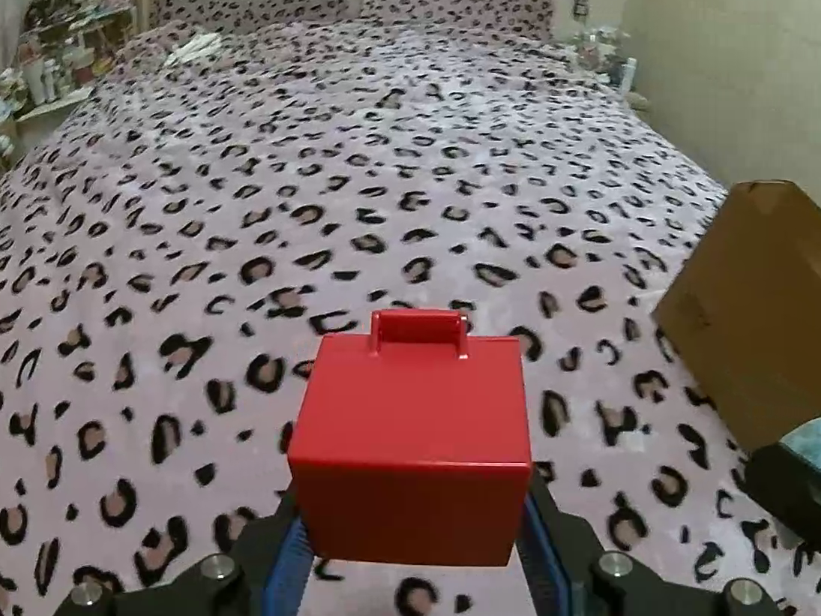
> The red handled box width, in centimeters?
4.7
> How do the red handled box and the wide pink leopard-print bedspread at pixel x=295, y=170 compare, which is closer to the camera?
red handled box
